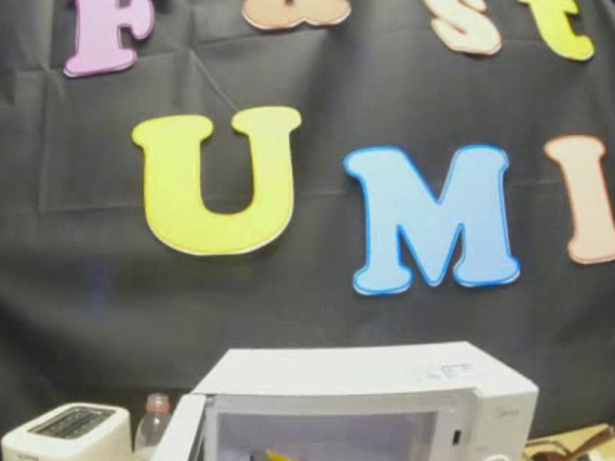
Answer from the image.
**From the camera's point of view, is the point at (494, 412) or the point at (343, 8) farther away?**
The point at (343, 8).

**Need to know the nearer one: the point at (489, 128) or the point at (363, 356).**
The point at (363, 356).

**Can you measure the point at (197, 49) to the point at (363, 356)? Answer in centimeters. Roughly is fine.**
81 cm.

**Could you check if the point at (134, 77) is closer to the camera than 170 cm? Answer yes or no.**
Yes.

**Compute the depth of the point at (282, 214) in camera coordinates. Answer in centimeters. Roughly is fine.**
93 cm.

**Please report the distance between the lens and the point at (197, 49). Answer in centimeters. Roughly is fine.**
100 cm.

